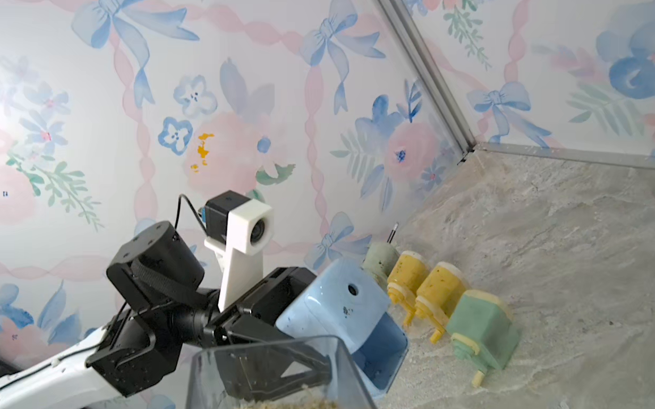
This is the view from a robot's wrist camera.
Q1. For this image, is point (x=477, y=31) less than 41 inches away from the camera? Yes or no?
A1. yes

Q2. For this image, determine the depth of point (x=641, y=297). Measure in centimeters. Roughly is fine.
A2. 44 centimeters

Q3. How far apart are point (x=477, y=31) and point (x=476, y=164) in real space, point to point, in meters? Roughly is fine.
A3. 0.25 meters

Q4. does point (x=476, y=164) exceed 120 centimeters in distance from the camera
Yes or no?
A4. no

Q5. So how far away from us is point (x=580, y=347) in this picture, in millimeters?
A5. 442 millimeters

